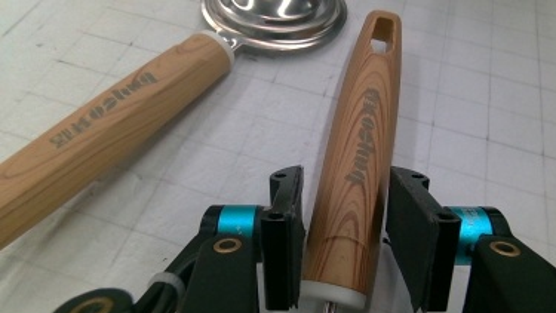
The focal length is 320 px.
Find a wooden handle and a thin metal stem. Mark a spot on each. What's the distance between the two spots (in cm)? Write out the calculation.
Wooden handle: at (49, 171), depth ≈ 9.4 cm
Thin metal stem: at (331, 306), depth ≈ 9.8 cm
Difference across the image ≈ 9.3 cm
Depth difference = 9.8 - 9.4 = 0.4 cm
Distance = √(difference across the image² + depth difference²) = √(9.3² + 0.4²) = 9.3 cm
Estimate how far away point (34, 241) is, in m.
0.107
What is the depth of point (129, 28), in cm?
15.5
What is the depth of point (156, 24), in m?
0.158
